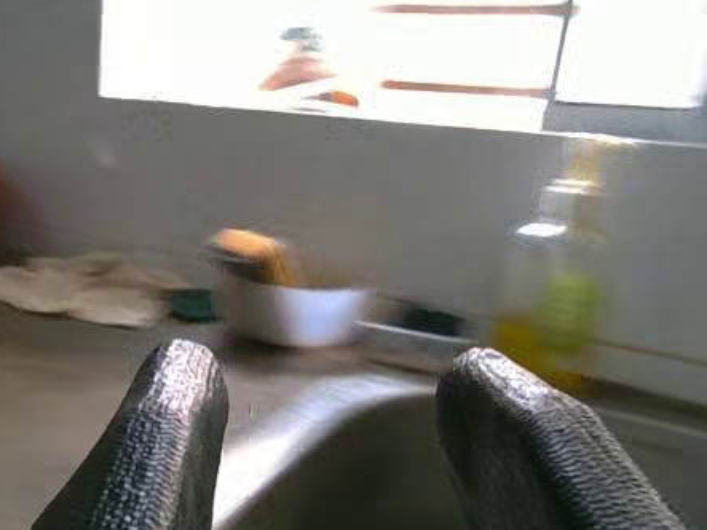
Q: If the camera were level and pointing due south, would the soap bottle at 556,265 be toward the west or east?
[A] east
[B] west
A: [B] west
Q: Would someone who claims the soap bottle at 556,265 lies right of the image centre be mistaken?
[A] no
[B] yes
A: [A] no
